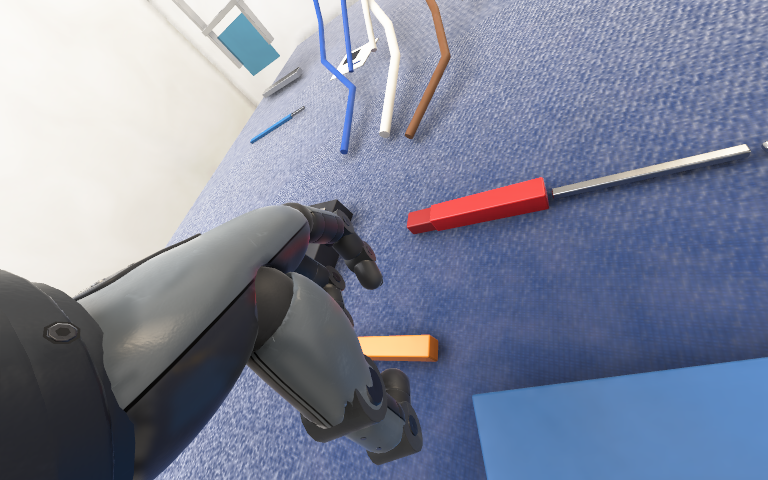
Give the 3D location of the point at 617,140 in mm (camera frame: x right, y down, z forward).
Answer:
(249, -106, 312)

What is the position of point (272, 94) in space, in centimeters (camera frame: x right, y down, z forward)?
(-50.2, -65.5, 131.7)

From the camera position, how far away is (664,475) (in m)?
0.145

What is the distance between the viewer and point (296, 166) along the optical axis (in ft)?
2.463

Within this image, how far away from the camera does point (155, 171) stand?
61.33 inches

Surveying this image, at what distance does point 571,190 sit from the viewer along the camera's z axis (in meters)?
0.298

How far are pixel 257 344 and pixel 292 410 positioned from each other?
34.9 cm

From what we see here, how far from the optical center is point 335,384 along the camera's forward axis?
8.8 centimetres

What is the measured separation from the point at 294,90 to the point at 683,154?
118.7cm

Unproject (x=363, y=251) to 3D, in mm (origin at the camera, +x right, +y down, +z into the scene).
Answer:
(-13, 7, 183)

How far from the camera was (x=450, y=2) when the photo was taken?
74.3 cm

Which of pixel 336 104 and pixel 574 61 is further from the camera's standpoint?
pixel 336 104

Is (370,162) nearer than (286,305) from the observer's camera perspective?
No

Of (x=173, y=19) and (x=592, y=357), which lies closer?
(x=592, y=357)

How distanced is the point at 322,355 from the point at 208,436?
1.590ft

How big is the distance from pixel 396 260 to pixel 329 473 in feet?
0.801

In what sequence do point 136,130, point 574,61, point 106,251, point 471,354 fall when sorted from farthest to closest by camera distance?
1. point 136,130
2. point 106,251
3. point 574,61
4. point 471,354

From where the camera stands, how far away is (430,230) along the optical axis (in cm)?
38.4

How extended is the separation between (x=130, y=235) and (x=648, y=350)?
191.2cm

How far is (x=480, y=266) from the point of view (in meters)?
0.325

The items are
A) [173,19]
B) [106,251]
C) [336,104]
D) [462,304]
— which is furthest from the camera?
[173,19]

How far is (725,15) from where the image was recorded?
317mm

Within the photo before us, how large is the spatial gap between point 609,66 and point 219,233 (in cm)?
48.5
